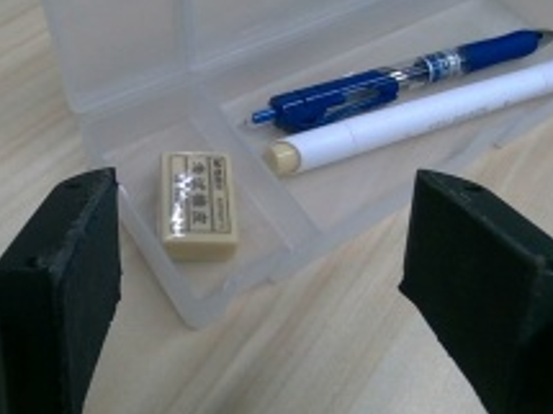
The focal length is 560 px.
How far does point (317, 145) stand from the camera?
0.190m

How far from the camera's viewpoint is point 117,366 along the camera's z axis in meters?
0.151

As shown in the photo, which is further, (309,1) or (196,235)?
(309,1)

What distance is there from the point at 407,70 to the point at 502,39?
0.050 metres

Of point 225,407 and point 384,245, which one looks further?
point 384,245

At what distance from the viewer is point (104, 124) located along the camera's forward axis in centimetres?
17.7

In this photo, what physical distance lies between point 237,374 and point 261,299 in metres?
0.024

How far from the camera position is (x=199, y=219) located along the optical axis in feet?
0.545

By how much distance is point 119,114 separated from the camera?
176 mm

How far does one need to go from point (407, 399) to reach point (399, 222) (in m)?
0.058

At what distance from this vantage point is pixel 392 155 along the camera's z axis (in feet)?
0.687

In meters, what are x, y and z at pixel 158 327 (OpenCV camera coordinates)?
(-0.034, 0.034, 0.159)

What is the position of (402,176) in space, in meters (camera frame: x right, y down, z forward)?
(0.044, -0.011, 0.206)

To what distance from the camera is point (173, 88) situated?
18.3 centimetres

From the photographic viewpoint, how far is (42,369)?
6.9cm

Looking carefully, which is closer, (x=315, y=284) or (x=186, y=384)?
(x=186, y=384)

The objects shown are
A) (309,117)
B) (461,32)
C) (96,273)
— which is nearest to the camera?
(96,273)

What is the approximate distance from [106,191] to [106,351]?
0.255ft

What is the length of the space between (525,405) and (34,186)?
0.150 metres

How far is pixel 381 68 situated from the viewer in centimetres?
21.7

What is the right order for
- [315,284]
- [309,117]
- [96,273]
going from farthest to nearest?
1. [309,117]
2. [315,284]
3. [96,273]

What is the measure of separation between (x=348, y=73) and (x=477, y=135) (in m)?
0.055

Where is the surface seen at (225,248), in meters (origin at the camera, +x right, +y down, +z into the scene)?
(-0.016, 0.012, 0.167)
